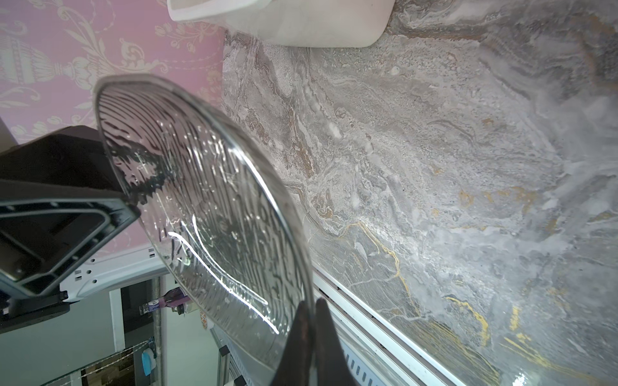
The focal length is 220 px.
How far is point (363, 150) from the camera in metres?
0.316

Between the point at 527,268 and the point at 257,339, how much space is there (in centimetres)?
24.5

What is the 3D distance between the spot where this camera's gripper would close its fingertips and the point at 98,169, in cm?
17.3

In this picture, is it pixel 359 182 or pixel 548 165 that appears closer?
pixel 548 165

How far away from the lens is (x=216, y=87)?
70.2 cm

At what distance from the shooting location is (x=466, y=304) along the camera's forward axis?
0.239 meters

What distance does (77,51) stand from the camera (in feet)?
1.599

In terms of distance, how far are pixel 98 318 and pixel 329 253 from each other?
86.2 cm

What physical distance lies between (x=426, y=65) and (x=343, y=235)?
0.797ft

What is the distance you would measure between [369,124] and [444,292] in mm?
218

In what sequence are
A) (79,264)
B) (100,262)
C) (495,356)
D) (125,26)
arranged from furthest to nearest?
1. (125,26)
2. (100,262)
3. (495,356)
4. (79,264)

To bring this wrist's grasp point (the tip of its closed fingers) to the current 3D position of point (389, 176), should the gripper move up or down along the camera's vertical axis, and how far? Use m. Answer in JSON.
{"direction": "up", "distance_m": 0.066}

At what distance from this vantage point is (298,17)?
222 millimetres

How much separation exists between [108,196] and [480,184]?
11.79 inches

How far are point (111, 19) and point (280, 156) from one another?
0.510 m

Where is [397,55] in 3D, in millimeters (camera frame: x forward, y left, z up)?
(272, -109, 155)

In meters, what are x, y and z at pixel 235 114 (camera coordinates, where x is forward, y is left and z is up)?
(0.591, 0.205, 0.189)

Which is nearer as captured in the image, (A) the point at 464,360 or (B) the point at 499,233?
(B) the point at 499,233

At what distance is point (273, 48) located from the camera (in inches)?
17.65

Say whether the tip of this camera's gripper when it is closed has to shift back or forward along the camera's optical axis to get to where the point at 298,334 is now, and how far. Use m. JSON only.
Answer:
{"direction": "back", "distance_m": 0.021}

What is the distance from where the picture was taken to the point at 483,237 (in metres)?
0.224

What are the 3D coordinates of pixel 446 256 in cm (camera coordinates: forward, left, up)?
(24.9, -15.6, -7.4)

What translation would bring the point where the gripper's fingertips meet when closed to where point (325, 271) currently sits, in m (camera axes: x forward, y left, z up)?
(0.297, -0.027, -0.091)

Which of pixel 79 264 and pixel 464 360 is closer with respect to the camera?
pixel 79 264

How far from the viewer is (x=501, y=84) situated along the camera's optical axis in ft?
0.674

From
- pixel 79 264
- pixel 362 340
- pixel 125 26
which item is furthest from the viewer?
pixel 125 26

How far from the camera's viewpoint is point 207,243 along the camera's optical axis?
0.488ft
